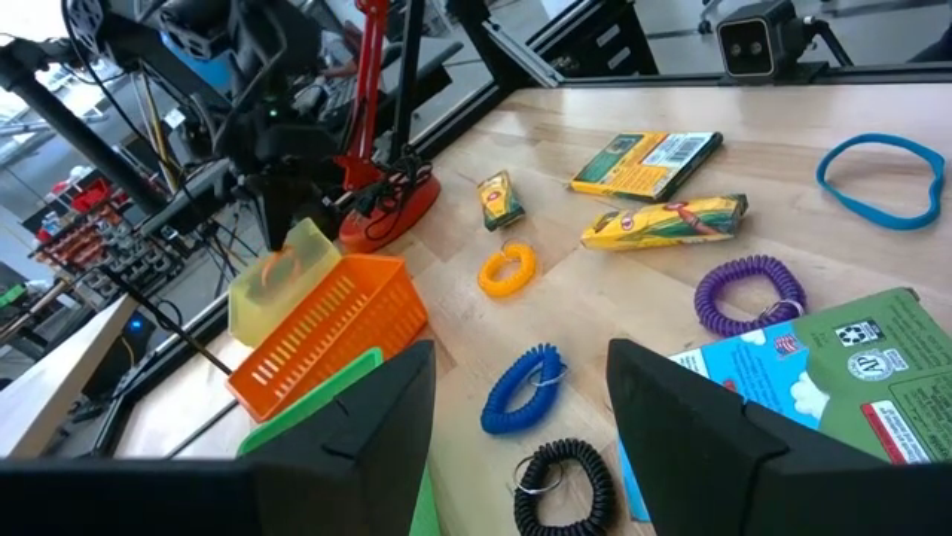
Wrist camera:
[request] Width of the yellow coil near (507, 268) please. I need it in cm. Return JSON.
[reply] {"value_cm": 5.1}
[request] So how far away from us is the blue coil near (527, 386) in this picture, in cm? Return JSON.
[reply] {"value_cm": 28.2}
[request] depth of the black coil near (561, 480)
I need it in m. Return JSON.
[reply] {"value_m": 0.226}
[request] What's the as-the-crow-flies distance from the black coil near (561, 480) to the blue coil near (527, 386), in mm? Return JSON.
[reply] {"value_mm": 65}
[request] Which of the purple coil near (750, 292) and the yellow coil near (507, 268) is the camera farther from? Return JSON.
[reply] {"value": "yellow coil"}
